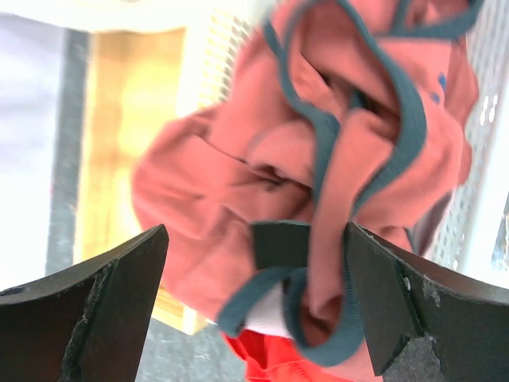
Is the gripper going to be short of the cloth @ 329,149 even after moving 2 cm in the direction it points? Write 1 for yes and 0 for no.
1
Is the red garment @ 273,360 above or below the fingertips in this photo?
Below
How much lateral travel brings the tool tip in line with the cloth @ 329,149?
4.1 cm right
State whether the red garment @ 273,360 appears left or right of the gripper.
Right
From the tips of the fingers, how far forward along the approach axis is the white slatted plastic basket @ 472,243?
2.1 cm
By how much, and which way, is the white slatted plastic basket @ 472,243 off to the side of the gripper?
14.0 cm right
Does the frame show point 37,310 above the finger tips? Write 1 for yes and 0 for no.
0
